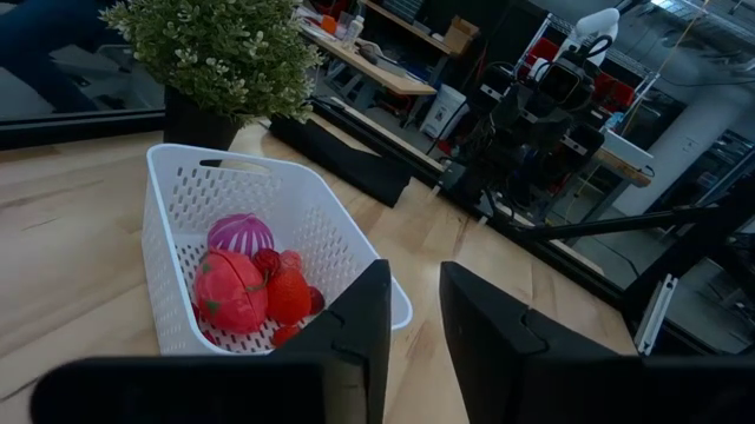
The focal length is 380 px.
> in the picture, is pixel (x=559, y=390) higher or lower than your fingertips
lower
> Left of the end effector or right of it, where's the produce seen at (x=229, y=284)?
left
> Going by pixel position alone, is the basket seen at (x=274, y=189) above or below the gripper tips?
above
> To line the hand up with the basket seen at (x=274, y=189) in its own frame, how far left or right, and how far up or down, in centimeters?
11.0 centimeters to the left and 4.3 centimeters down
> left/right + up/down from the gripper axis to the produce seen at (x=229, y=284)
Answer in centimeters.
11.4 centimeters to the left and 7.7 centimeters down
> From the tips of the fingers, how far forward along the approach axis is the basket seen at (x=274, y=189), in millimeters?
about 249 millimeters
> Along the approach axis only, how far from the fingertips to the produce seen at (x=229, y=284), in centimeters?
about 13.2 centimeters
